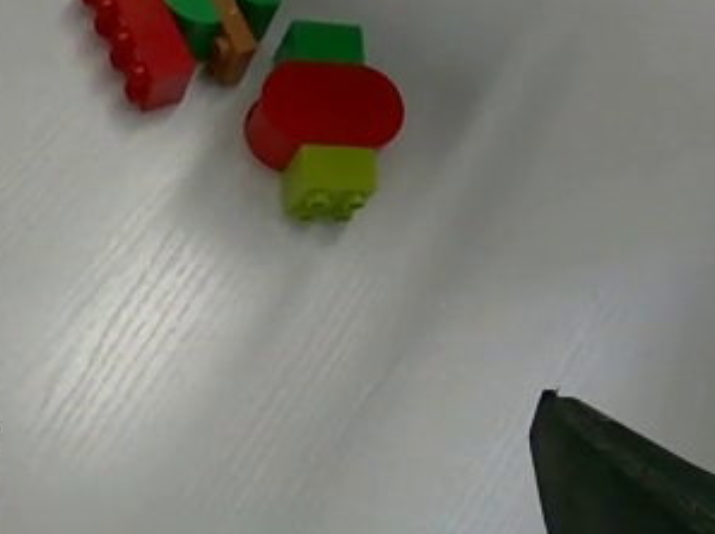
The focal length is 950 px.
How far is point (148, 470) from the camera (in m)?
0.366
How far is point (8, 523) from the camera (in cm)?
34.8
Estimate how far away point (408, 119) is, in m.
0.440
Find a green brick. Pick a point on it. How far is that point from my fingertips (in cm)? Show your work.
Where the fingertips would meet: pixel (257, 421), depth ~ 14.9 cm
Green brick: pixel (331, 181), depth ~ 38.8 cm
Ahead = object depth - fingertip depth = 38.8 - 14.9 = 23.9 cm
Right of the fingertips ~ 1.9 cm
Down from the fingertips ~ -6.9 cm
Distance = sqrt(ahead**2 + right**2 + down**2) = sqrt(23.9**2 + 1.9**2 + (-6.9)**2) = 24.9 cm
